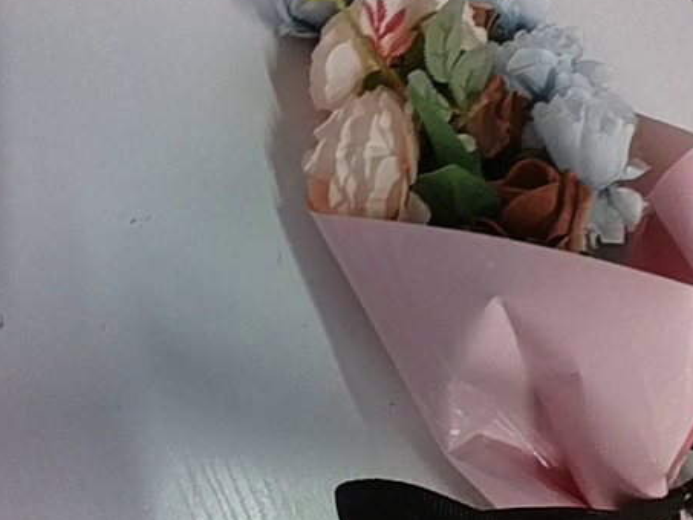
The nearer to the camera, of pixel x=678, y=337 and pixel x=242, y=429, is pixel x=678, y=337.
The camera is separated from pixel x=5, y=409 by 14.7 centimetres.
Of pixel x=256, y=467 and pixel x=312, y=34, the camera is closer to pixel x=256, y=467.
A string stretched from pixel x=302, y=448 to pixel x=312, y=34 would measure 18.4 centimetres.
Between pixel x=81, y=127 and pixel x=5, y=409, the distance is 10.8 centimetres.
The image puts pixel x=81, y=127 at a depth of 18.1 centimetres.
